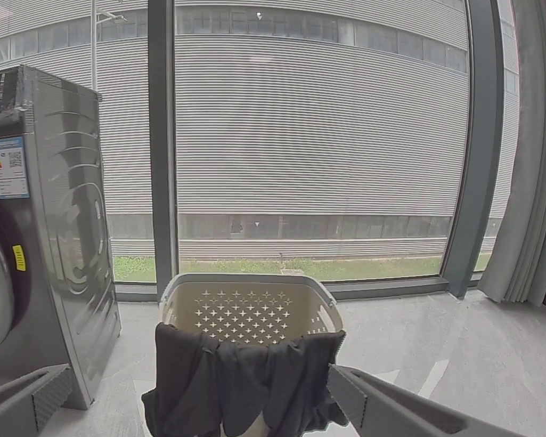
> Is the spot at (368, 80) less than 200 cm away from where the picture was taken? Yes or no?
yes
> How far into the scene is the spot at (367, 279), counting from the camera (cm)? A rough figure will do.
140 cm
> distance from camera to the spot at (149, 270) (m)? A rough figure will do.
1.11 m
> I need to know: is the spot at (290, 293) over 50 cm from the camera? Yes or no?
yes
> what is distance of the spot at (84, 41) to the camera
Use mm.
793 mm
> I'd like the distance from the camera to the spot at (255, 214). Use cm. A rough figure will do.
117 cm
